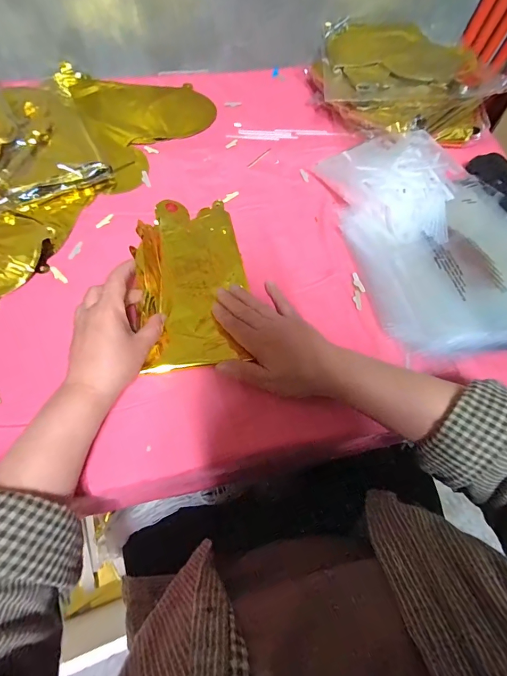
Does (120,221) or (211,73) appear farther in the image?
(211,73)

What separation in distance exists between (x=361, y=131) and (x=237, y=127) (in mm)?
183

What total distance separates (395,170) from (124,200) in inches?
13.55

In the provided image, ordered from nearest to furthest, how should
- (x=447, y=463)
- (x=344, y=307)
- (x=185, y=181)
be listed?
1. (x=447, y=463)
2. (x=344, y=307)
3. (x=185, y=181)

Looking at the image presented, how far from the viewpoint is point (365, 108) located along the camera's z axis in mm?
510

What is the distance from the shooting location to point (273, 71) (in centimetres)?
59.9

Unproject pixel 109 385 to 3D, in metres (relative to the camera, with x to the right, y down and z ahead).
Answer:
(-0.129, 0.043, 0.323)

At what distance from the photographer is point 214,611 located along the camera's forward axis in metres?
0.235

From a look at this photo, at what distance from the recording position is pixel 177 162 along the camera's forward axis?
50.2cm

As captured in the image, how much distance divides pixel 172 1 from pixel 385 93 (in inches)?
12.73

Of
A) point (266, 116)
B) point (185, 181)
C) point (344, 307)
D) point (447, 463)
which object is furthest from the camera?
point (266, 116)

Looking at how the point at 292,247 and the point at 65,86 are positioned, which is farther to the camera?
the point at 65,86

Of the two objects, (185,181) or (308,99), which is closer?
(185,181)

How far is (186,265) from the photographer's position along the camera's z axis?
430 millimetres

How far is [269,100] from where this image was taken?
0.573 m

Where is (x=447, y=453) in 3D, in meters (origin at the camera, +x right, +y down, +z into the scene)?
(0.163, 0.097, 0.304)

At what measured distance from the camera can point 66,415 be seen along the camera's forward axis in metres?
0.295

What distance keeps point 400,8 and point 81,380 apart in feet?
2.358

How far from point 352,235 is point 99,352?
331 mm

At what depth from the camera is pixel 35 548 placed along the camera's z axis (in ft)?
0.802

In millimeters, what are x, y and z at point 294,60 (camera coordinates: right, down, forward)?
(67, -458, 595)

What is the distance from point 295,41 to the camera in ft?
1.879

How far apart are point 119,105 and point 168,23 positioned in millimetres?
132
